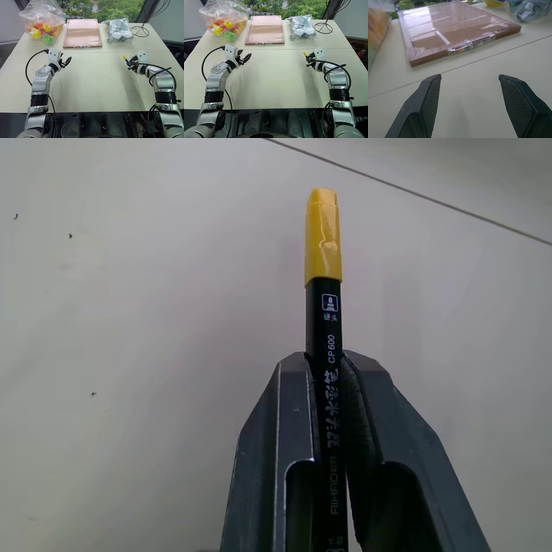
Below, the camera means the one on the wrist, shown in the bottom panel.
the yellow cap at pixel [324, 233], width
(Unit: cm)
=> 1.0
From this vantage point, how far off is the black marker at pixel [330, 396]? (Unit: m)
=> 0.085
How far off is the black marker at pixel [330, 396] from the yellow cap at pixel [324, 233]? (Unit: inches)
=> 1.9
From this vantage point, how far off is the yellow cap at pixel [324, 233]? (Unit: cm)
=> 10.2
